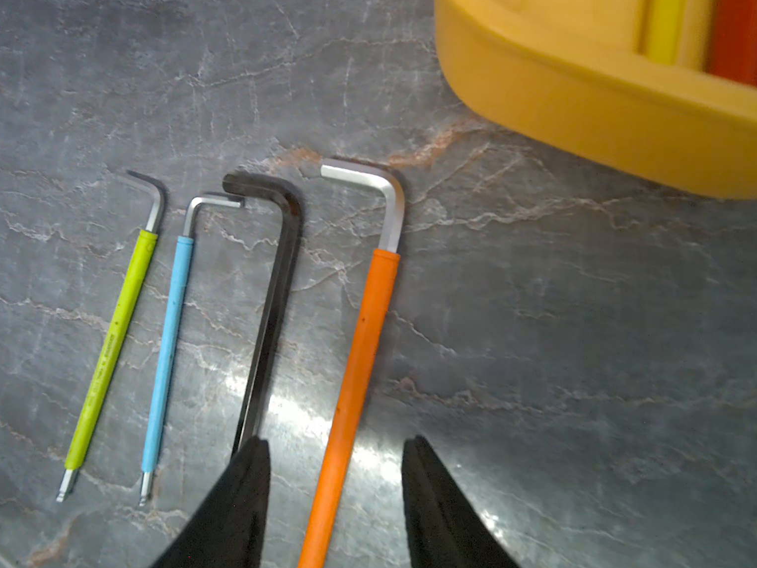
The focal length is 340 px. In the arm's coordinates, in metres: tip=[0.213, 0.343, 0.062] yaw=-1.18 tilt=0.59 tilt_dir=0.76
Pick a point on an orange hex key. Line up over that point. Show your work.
Orange hex key: pixel (344, 171)
Spot straight below the gripper: (355, 413)
Gap right in the image: about -0.005 m
Gap up in the image: about 0.094 m
Image right, in the arm's axes = (cos(yaw), sin(yaw)) = (cos(-1.18), sin(-1.18)) = (0.381, -0.925)
Image up, in the arm's axes = (-sin(yaw), cos(yaw)) = (0.925, 0.381)
Move = gap right * image right + gap up * image up = -0.005 * (0.381, -0.925) + 0.094 * (0.925, 0.381) = (0.085, 0.040) m
New position = tip + move = (0.213, 0.343) + (0.085, 0.040) = (0.298, 0.383) m
Distance to move = sqrt(0.085^2 + 0.040^2) = 0.094 m
Lined up before the move (within 0.02 m)? 0.094 >= 0.02, so no
